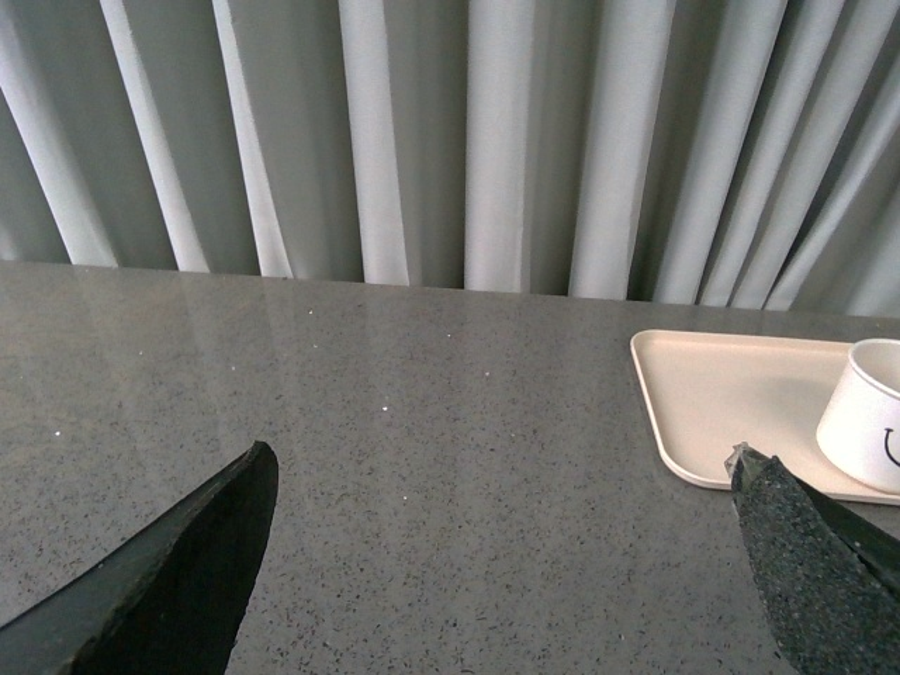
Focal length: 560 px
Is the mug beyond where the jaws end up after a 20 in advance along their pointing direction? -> No.
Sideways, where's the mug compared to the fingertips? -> Right 11.2 in.
